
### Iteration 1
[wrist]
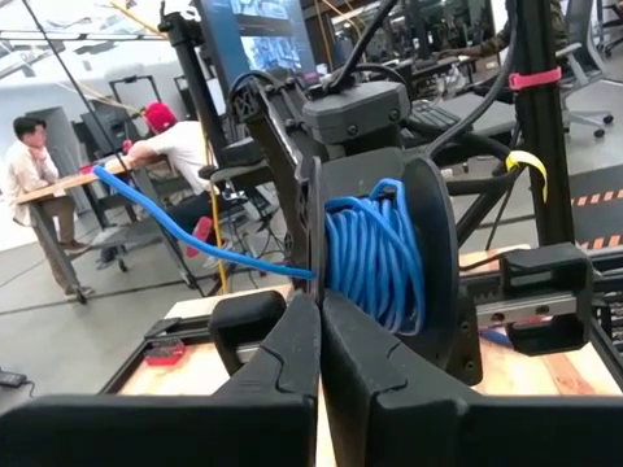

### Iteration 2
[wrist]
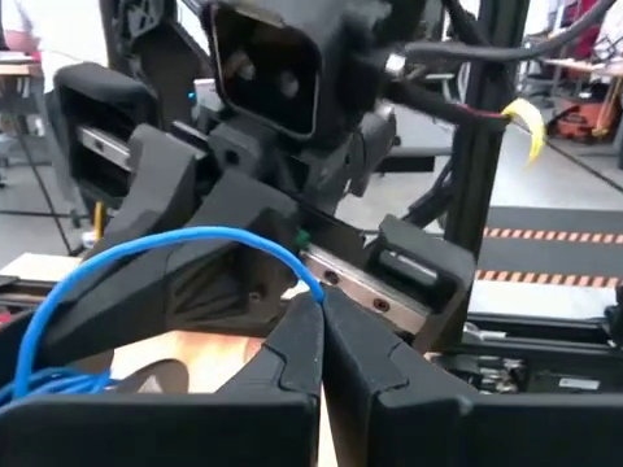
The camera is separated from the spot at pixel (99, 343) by 0.12 m.
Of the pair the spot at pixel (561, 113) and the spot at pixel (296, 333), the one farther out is the spot at pixel (561, 113).
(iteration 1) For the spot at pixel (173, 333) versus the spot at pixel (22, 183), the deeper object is the spot at pixel (22, 183).
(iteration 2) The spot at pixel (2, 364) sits 0.10 m from the camera.
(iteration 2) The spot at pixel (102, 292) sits 0.12 m from the camera.
